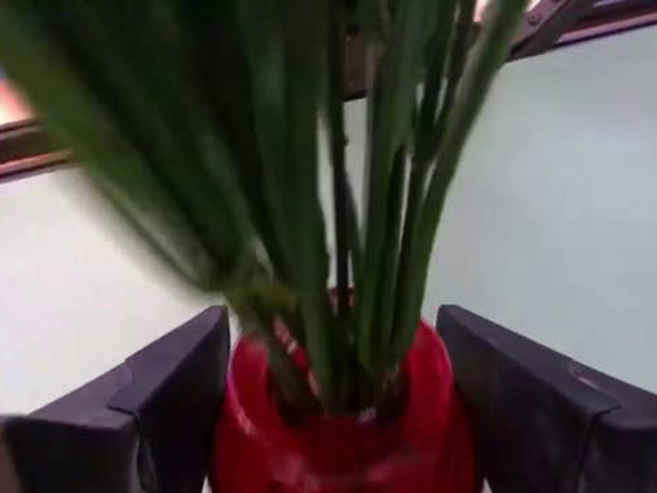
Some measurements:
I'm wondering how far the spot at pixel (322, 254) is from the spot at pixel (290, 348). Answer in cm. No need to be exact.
2 cm
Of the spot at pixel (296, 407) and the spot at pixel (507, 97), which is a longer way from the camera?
The spot at pixel (507, 97)
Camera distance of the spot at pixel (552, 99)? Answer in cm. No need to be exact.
34 cm
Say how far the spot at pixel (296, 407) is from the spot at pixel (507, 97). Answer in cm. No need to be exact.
32 cm
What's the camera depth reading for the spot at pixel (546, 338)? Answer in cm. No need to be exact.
22 cm
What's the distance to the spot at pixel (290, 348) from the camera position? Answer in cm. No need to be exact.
7 cm
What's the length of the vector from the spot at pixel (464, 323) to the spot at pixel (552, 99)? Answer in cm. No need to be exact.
31 cm
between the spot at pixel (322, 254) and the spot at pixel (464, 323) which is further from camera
The spot at pixel (464, 323)
